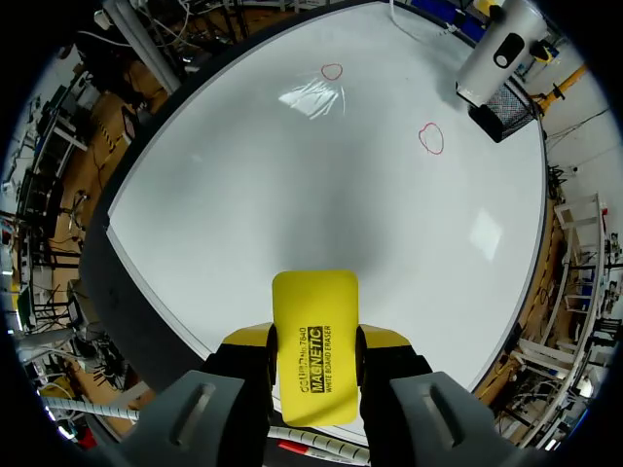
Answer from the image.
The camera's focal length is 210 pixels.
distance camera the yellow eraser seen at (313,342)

It's roughly 0.095 m from the lens.

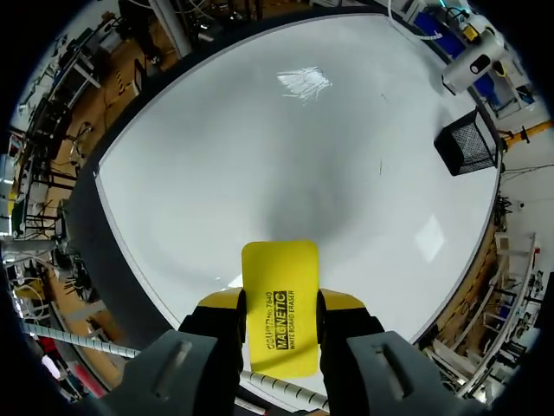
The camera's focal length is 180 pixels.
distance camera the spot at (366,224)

It's roughly 0.195 m from the lens.

